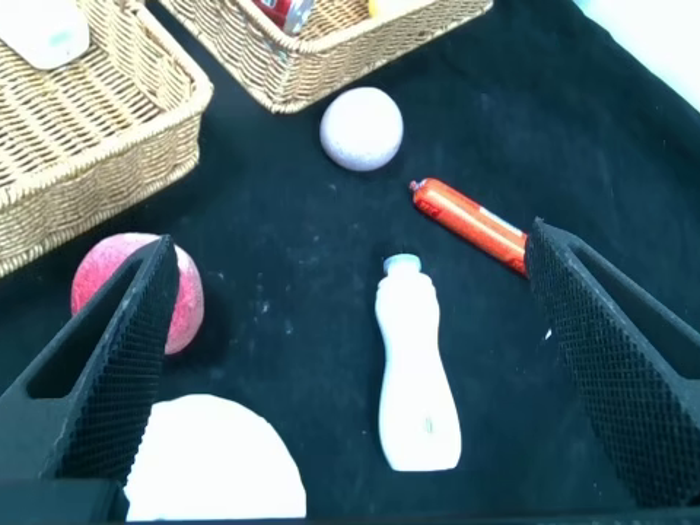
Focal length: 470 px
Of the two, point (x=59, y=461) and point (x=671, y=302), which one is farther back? point (x=671, y=302)
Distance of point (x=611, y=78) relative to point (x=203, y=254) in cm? 58
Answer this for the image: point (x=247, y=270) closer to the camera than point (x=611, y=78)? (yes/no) yes
